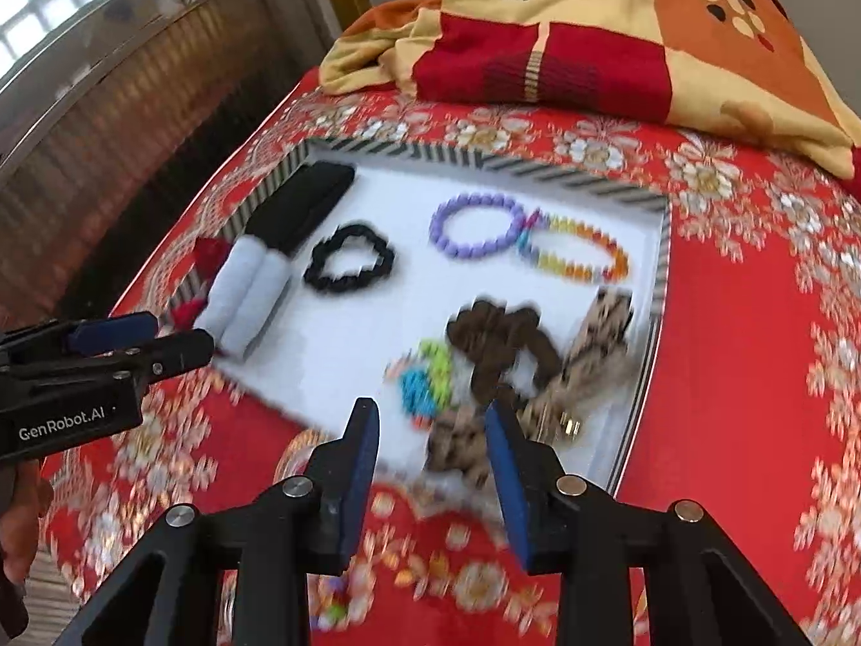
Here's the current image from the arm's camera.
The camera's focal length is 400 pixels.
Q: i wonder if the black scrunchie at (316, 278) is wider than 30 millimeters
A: yes
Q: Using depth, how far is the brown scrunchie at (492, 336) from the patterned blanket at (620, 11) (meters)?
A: It comes to 0.401 meters.
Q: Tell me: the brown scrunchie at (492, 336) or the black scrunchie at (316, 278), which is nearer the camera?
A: The brown scrunchie, I think.
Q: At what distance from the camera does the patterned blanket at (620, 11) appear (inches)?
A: It's roughly 12.2 inches from the lens.
